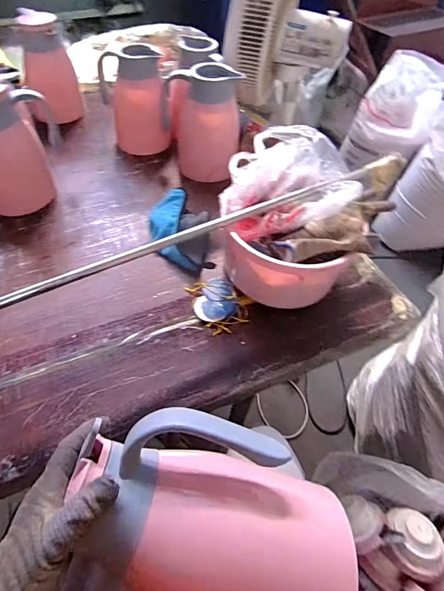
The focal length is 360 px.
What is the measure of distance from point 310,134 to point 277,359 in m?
0.376

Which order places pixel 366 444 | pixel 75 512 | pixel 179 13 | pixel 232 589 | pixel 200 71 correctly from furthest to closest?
pixel 179 13 → pixel 366 444 → pixel 200 71 → pixel 232 589 → pixel 75 512

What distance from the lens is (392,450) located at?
0.873 m

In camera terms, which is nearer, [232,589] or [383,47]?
[232,589]

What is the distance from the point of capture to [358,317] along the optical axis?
63.3 centimetres

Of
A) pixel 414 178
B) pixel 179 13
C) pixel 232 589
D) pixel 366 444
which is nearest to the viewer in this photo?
pixel 232 589

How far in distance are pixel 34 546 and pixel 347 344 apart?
19.01 inches

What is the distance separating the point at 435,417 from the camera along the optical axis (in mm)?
722

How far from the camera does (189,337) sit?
591 mm

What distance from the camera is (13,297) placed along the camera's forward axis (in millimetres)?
436

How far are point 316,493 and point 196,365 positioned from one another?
234mm

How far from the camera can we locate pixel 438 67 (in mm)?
1586

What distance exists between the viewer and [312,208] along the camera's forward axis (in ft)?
1.784

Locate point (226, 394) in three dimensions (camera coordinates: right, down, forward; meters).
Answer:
(0.002, 0.132, 0.554)

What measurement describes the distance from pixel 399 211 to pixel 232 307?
1391mm

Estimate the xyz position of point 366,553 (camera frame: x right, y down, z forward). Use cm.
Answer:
(20.9, 37.2, 64.4)

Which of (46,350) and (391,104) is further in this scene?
(391,104)

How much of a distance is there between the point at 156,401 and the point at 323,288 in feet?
0.981

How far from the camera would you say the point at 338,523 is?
0.377 m

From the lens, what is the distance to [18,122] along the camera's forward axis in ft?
2.069

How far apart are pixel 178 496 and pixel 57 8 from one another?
2.246 meters

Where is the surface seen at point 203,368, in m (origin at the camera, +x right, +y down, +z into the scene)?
(-0.031, 0.101, 0.570)

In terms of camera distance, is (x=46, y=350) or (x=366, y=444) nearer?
(x=46, y=350)
